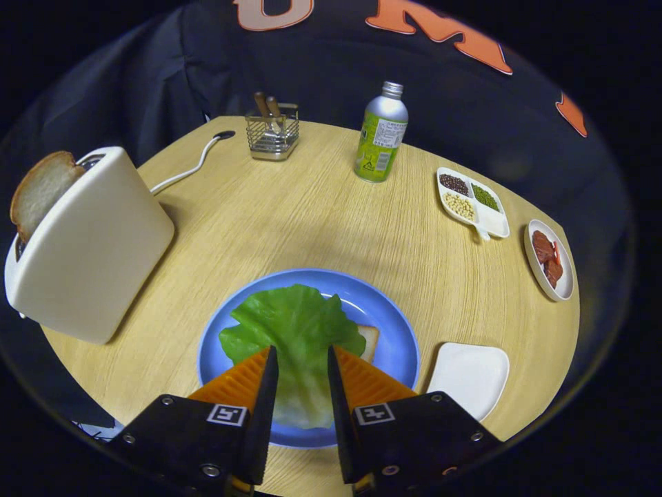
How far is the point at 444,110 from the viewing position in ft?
1.341

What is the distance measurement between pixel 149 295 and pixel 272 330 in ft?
0.597

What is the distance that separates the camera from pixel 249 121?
1.043 ft

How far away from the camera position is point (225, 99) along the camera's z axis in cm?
67.5

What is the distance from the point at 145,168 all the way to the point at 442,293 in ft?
2.139

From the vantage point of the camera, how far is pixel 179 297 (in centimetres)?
21.9

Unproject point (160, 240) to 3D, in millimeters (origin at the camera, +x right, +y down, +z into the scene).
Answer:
(-213, -14, 226)

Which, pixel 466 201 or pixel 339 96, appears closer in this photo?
pixel 466 201

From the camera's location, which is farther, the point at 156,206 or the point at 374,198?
the point at 374,198

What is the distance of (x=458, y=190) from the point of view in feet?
1.230

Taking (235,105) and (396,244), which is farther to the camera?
(235,105)

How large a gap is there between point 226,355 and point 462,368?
0.854ft

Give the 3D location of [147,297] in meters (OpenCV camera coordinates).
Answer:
(-0.230, 0.069, 0.210)

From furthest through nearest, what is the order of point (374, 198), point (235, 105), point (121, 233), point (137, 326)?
point (235, 105)
point (374, 198)
point (137, 326)
point (121, 233)

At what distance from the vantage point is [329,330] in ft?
0.591

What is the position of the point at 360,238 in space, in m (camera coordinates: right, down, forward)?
(0.039, -0.015, 0.298)

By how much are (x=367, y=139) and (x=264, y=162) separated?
0.645 feet

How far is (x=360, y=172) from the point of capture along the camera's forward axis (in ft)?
1.196

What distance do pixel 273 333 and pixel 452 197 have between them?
0.371 m

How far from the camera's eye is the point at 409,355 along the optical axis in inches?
7.31

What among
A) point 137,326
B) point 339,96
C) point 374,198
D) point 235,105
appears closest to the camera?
point 137,326

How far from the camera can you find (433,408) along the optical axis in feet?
0.189

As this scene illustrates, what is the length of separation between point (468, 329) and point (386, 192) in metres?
0.270
